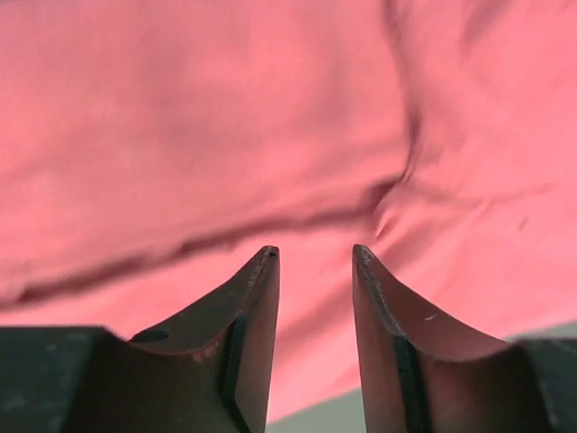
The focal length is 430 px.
> Distance from camera to point (x=410, y=31) minus distance to point (x=238, y=275): what is it? (Unit: metres) Use a full sentence.
The extra depth of point (x=410, y=31) over point (x=238, y=275) is 0.078 meters.
> Distance from camera to point (x=226, y=258) minus distance to point (x=473, y=367): what is it? (Unit: metres) Use a full sentence.
The extra depth of point (x=226, y=258) over point (x=473, y=367) is 0.175 meters.
> Distance from camera to point (x=283, y=262) minus distance to point (x=12, y=134): what is it? (Unit: metres) Use a full sentence.
The extra depth of point (x=283, y=262) over point (x=12, y=134) is 0.038 meters.
